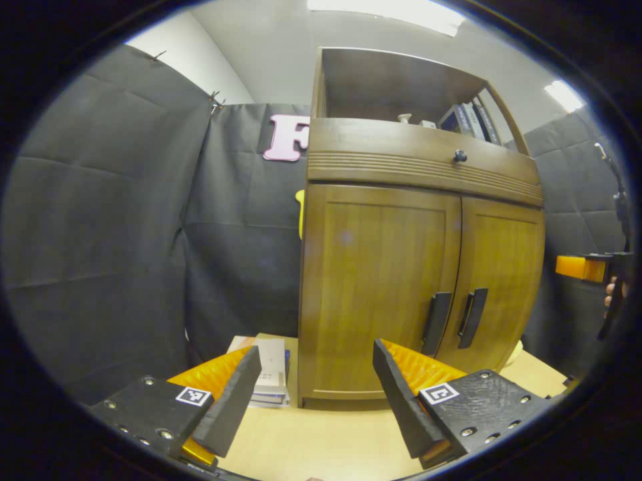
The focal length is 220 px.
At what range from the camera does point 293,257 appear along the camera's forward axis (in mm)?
275

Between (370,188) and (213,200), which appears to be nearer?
(370,188)

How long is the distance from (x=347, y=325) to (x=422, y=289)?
4.7cm

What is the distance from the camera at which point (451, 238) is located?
104mm

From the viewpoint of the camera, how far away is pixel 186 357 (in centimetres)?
23.2

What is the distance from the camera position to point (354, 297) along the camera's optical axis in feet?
0.354

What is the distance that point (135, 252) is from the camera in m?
0.183

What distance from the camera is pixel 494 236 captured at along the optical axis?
101 millimetres

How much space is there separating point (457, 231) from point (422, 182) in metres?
0.037

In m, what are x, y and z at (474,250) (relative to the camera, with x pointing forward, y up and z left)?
(0.102, -0.006, -0.090)

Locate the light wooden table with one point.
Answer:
(322, 441)

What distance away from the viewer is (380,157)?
0.107 m

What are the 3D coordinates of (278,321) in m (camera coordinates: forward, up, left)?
(0.268, -0.125, 0.057)

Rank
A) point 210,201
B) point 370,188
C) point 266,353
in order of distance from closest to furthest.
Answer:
point 370,188, point 266,353, point 210,201

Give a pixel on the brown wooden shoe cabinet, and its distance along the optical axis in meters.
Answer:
[381,280], 0.107 meters

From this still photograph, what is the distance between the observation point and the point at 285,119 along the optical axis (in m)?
0.291

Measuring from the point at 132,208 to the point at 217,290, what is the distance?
0.169 metres

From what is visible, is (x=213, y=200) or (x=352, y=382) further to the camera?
(x=213, y=200)
